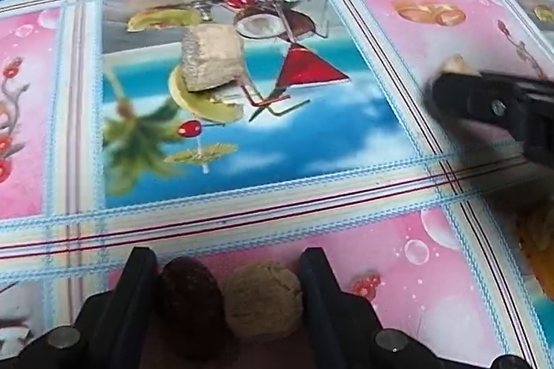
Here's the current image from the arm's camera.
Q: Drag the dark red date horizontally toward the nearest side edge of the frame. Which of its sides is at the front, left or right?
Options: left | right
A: left
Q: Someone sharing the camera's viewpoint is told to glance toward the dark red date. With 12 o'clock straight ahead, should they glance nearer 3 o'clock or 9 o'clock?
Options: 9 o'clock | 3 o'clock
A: 9 o'clock
